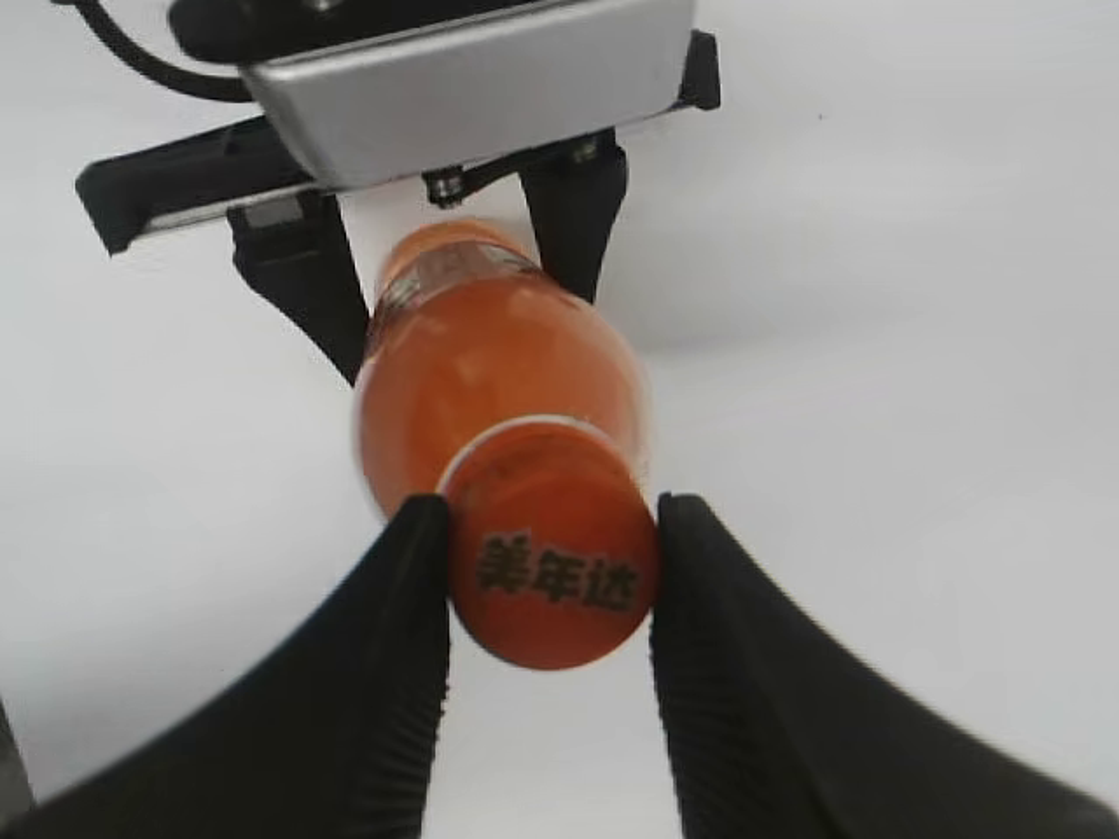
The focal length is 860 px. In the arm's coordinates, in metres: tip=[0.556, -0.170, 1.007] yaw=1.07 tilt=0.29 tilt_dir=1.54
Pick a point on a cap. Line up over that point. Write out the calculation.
Cap: at (548, 568)
Where the gripper would land: (555, 568)
Error right in the picture ≈ -0.004 m
Error up in the picture ≈ 0.008 m
Picture right, in the arm's axes = (cos(yaw), sin(yaw)) = (cos(1.07), sin(1.07)) = (0.480, 0.877)
Picture up, in the arm's axes = (-sin(yaw), cos(yaw)) = (-0.877, 0.480)
Move = error right * picture right + error up * picture up = -0.004 * (0.480, 0.877) + 0.008 * (-0.877, 0.480) = (-0.009, 0.000) m
Goal = tip + move = (0.556, -0.170) + (-0.009, 0.000) = (0.547, -0.170) m
Length of the move = sqrt((-0.009)^2 + 0.000^2) = 0.009 m
Lined up to begin with (within 0.02 m)? 0.009 < 0.02, so yes
